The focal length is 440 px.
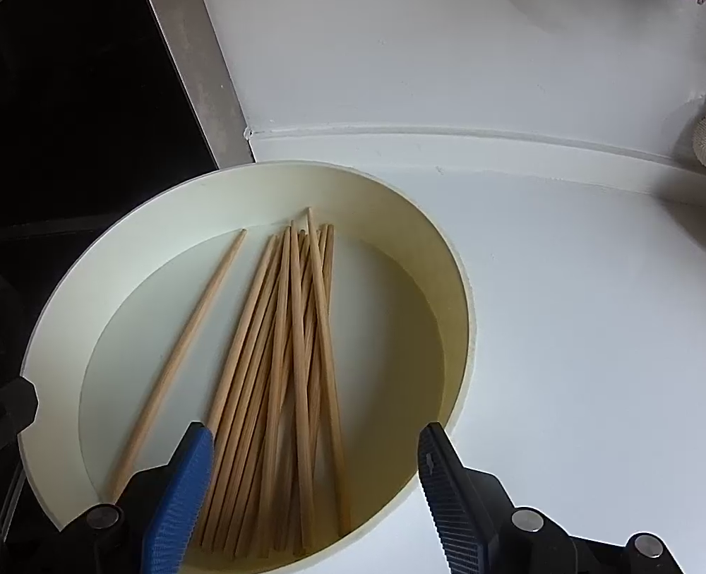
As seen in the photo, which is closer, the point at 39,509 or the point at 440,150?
the point at 39,509

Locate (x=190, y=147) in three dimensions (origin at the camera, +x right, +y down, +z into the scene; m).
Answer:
(-0.141, -0.127, 0.355)

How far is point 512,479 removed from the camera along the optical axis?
0.233 m

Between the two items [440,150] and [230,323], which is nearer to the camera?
[230,323]

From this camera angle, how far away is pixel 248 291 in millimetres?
312

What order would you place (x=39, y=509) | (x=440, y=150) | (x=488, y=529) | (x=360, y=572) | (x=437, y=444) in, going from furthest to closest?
(x=440, y=150) → (x=39, y=509) → (x=360, y=572) → (x=437, y=444) → (x=488, y=529)

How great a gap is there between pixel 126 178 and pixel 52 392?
0.780 ft

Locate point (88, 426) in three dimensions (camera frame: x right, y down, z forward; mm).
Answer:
(-186, 95, 254)

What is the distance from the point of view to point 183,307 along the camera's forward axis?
312 millimetres

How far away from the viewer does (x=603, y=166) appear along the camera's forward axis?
0.372 m

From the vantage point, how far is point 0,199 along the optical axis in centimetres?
43.6

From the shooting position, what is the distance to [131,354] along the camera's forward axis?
290 mm

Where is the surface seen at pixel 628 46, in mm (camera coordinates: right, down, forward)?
(243, -215, 280)

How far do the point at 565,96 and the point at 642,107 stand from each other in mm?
82

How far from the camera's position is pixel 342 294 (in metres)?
0.301

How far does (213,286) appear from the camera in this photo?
12.49 inches

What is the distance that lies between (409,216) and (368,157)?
179 millimetres

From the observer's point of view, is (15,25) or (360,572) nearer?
(360,572)

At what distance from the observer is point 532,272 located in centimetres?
33.0

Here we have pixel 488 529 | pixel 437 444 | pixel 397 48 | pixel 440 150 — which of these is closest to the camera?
pixel 488 529

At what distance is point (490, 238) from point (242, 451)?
258 millimetres

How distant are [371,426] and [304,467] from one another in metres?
0.045

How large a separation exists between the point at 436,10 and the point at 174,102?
230 mm
